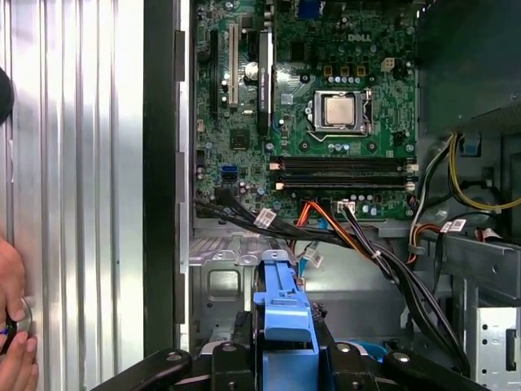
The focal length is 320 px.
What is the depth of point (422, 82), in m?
0.36
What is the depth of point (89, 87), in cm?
36.6
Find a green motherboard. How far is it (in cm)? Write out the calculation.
Location: (348, 54)
Edges: (304, 200), (307, 16)
Size in pixels = sqrt((307 - 304)**2 + (200 - 16)**2) = 184 px
True size ~ 20.4 cm
Depth = focal length * true size / size in pixels = 320 * 20.4 / 184 = 35.5 cm
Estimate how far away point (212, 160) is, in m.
0.35
